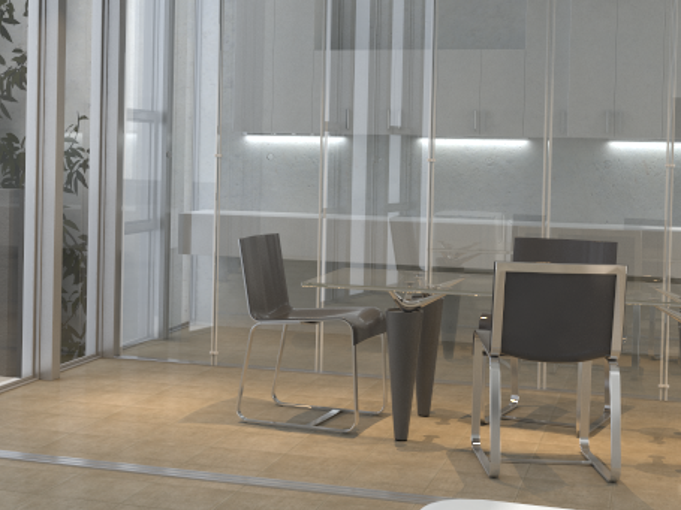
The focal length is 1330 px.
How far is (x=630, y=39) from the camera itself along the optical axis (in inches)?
301

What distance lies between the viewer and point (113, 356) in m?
8.51

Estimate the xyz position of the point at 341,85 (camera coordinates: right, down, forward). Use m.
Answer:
(0.01, -1.03, 8.08)

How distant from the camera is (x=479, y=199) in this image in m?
7.92

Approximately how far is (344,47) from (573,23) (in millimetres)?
1344

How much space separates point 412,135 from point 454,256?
29.9 inches

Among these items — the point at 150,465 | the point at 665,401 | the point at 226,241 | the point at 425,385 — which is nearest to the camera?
the point at 150,465

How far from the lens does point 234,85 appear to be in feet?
26.9

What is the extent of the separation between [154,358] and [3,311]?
4.75 feet

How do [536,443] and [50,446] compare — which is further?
[536,443]

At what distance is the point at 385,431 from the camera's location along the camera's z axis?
6617 mm

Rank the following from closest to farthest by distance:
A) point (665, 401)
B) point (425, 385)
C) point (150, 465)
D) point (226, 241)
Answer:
point (150, 465), point (425, 385), point (665, 401), point (226, 241)

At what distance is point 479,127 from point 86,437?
121 inches

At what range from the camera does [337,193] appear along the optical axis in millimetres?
8132

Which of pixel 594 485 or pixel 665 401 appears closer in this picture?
pixel 594 485

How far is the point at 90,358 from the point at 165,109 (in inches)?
65.3

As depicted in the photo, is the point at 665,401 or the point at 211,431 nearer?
the point at 211,431

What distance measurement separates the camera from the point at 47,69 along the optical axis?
7496mm

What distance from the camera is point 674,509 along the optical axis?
5404mm

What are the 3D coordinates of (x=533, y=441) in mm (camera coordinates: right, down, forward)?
(909, 886, 6526)

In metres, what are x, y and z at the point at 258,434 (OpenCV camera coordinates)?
(-0.40, 0.86, 6.42)

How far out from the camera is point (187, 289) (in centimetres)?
836

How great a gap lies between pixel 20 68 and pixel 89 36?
0.98 m
